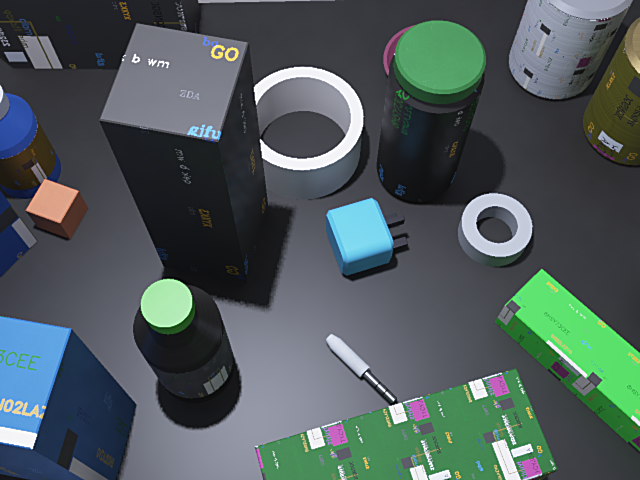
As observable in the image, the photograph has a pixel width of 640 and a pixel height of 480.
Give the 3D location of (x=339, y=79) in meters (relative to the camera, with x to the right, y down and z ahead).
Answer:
(0.016, -0.128, 0.641)

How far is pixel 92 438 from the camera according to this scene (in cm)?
49.0

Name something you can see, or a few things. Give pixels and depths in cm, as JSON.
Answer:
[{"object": "box", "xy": [191, 148], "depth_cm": 44.5}]

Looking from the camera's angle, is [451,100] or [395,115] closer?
[451,100]

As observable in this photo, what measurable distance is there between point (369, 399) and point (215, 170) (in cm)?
21.7

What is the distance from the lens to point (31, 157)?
60.8 centimetres

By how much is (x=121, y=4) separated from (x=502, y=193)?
0.337 m

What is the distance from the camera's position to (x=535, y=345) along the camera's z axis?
0.578 metres

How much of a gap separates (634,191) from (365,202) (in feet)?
0.742

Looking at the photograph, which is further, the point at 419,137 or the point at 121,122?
the point at 419,137

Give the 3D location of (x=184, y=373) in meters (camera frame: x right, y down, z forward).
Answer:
(-0.086, 0.084, 0.509)

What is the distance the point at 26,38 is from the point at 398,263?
358mm

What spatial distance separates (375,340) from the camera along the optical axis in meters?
0.600

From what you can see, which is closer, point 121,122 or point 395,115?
point 121,122

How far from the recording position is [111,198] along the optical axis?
65.0 centimetres

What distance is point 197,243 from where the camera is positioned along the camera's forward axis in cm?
56.7

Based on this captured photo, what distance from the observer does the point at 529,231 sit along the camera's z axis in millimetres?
617

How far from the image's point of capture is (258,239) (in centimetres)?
62.9
